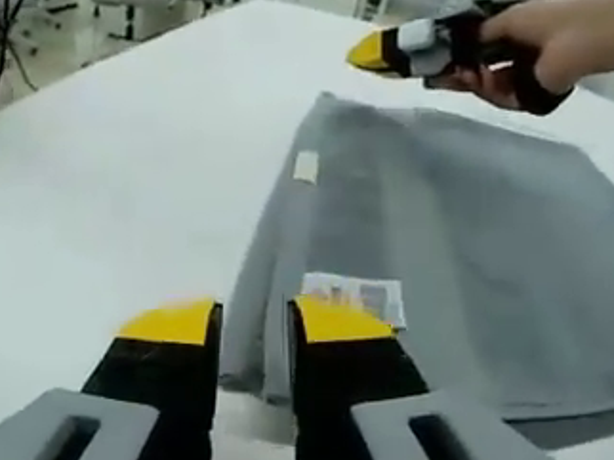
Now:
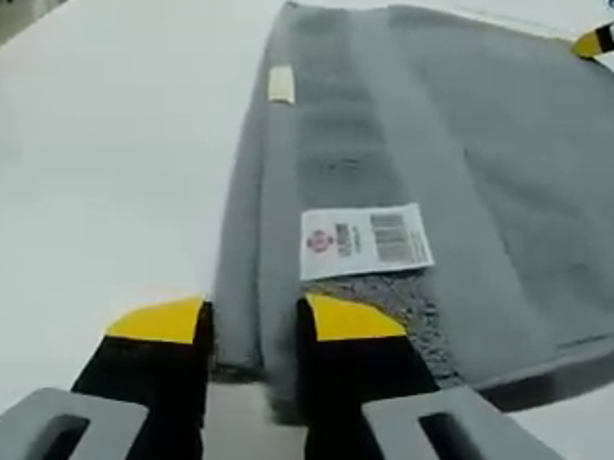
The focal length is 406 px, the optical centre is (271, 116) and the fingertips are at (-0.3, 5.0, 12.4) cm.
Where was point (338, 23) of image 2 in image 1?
[365, 119]
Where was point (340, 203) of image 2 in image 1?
[338, 271]
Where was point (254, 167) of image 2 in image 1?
[272, 233]
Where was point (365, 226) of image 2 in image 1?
[354, 292]
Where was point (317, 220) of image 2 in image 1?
[317, 281]
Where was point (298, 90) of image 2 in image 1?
[320, 173]
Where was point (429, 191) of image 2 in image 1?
[415, 272]
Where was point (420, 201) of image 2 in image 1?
[404, 279]
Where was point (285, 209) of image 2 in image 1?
[293, 269]
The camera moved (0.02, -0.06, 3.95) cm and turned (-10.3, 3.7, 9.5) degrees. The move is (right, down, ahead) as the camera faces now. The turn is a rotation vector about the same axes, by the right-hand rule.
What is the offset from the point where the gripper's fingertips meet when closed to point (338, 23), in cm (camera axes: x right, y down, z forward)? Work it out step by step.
In image 1: (365, 119)
Lens distortion: small
Corrected for the turn = (365, 119) rotated by (10.3, -3.7, -9.5) degrees = (332, 32)
Parallax in y = 32 - 23 = 9 px, too small to triangulate
Depth by eye ≈ 34.3 cm
Right of the camera ≈ 5.8 cm
Down from the camera ≈ -8.1 cm
From the fingertips = (right, down, depth) - fingertips = (5.8, -8.1, 34.3) - (-0.3, 5.0, 12.4) = (6.1, -13.1, 21.9) cm
Between the fingers? no
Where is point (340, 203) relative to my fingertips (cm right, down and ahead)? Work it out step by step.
In image 1: (338, 271)
Lens distortion: too large to triangulate
Depth by eye ≈ 16.3 cm
Right of the camera = (x - centre x) · depth / focal length = (340 - 271) · 16.3 / 406 = 2.8 cm
Down from the camera = (y - centre y) · depth / focal length = (203 - 116) · 16.3 / 406 = 3.5 cm
From the fingertips = (right, down, depth) - fingertips = (2.8, 3.5, 16.3) - (-0.3, 5.0, 12.4) = (3.1, -1.5, 3.9) cm
Between the fingers? no
